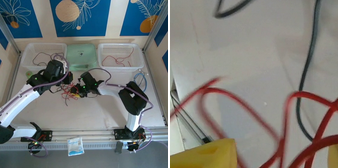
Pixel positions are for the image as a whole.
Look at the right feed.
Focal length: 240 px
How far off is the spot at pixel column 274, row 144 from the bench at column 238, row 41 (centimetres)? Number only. 11
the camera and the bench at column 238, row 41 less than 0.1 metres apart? no
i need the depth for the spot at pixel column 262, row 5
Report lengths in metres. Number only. 0.19
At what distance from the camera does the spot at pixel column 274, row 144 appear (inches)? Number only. 10
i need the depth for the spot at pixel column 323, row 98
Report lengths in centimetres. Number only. 16
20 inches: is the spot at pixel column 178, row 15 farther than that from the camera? no
